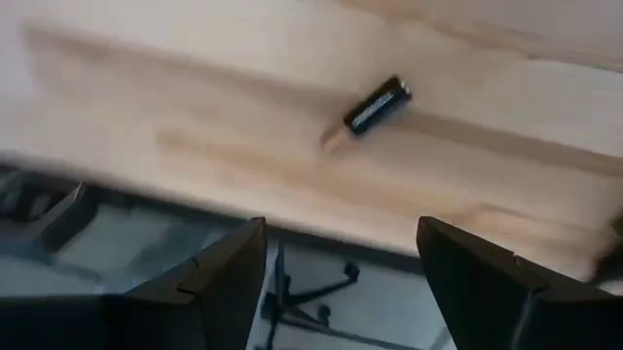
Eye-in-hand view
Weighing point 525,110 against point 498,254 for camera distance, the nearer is point 498,254.
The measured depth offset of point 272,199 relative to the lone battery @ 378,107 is 47 mm.
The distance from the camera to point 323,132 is 170 mm.
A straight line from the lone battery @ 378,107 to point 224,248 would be 106 mm long.
